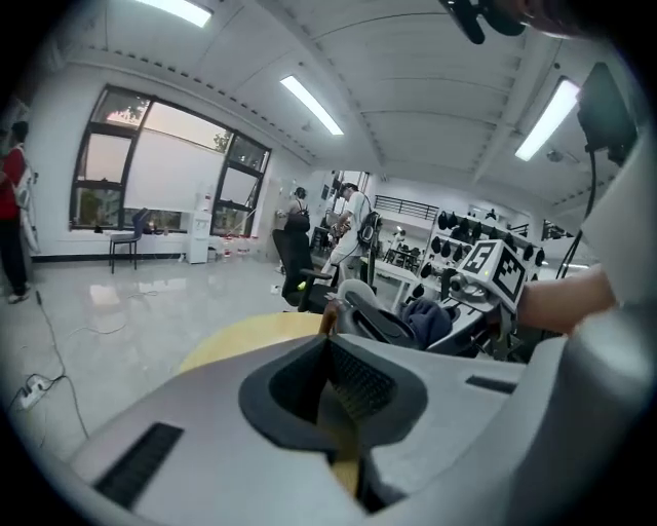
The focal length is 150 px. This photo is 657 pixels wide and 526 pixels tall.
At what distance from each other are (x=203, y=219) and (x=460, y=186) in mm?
4775

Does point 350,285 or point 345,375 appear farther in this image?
point 350,285

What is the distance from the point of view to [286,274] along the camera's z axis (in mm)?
1324

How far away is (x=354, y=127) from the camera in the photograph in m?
2.193

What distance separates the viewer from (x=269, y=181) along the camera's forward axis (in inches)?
124.14

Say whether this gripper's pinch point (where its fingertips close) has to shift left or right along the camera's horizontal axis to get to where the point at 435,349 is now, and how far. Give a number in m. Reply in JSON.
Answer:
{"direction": "right", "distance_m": 0.129}

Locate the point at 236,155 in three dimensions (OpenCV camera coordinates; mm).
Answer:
(-1841, -2139, 2590)

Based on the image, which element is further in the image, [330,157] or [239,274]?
[330,157]

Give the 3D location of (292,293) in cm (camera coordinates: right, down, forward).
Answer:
(-29.7, 29.6, 132.0)

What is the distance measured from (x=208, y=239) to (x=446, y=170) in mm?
4724

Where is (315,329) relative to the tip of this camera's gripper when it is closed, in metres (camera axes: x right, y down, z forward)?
(-0.040, 0.160, 0.340)

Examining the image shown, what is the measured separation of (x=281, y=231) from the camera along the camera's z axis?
52.63 inches

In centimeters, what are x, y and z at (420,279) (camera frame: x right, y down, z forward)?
(156.5, 34.2, 234.0)

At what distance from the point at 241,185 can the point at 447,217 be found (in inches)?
156.94

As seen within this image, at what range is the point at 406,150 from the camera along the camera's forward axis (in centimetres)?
241.5

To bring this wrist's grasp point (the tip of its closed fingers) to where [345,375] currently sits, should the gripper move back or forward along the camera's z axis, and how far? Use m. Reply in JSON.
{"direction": "back", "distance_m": 0.025}

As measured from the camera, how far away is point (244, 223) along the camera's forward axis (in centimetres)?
335.2

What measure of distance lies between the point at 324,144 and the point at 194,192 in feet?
9.444

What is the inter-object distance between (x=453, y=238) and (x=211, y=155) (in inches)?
177.10

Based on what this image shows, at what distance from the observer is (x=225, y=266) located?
8.047 ft

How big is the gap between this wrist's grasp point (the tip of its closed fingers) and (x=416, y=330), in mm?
133

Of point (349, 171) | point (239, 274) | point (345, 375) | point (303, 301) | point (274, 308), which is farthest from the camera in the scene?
point (349, 171)

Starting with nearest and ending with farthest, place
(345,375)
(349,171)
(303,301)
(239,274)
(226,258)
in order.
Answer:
1. (345,375)
2. (303,301)
3. (239,274)
4. (226,258)
5. (349,171)

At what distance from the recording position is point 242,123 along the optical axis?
7.535 feet

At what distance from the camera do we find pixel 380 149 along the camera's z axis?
267.8cm

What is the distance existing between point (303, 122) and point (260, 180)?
5.213ft

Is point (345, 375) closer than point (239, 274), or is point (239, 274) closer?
point (345, 375)
